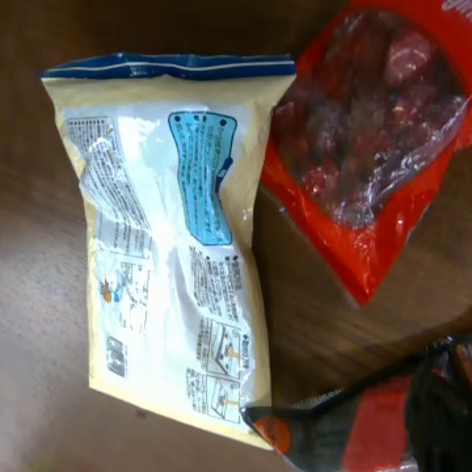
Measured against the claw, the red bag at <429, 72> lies right.
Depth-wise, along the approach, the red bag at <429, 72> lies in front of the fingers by 9cm.
